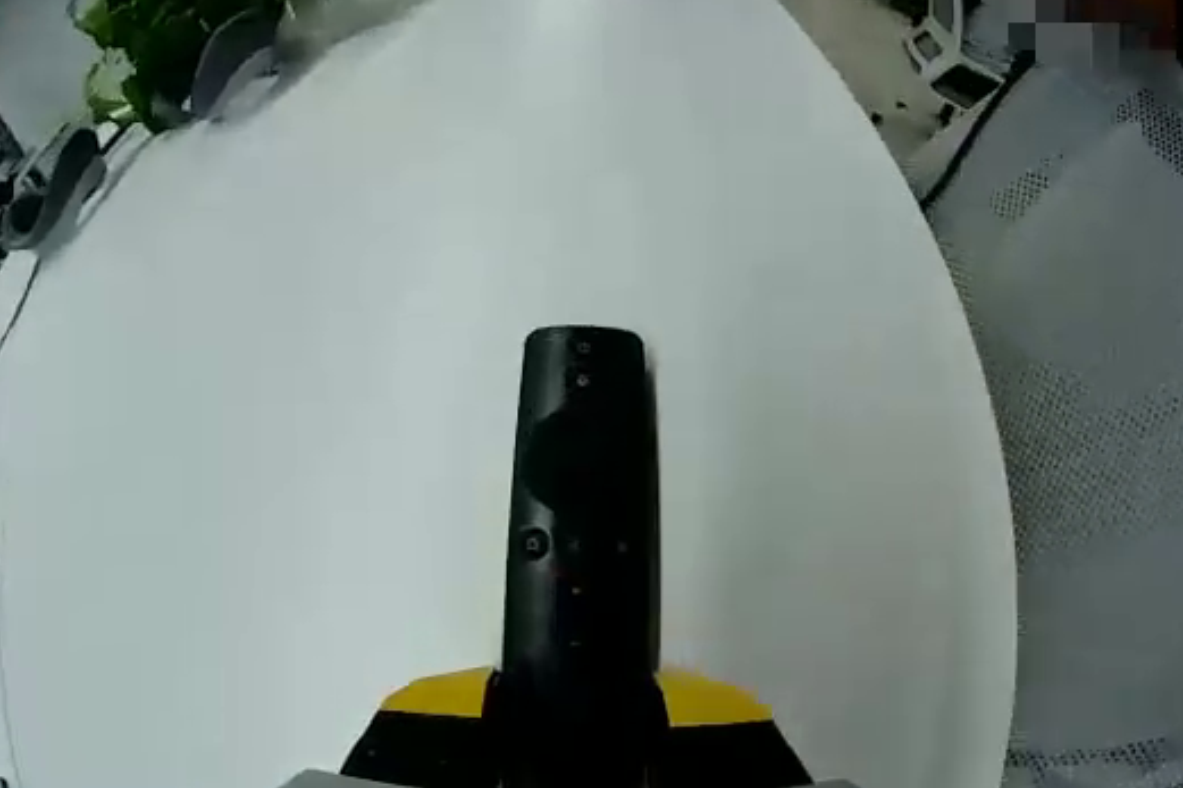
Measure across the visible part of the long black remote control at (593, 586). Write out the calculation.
Actual size ~ 3.7 cm
Edge pixels: (507, 581), (654, 591)
Apparent size = sqrt((654 - 507)**2 + (591 - 581)**2) = 147 px
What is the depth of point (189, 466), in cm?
15.1
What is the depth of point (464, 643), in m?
0.129
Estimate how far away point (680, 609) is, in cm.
13.1
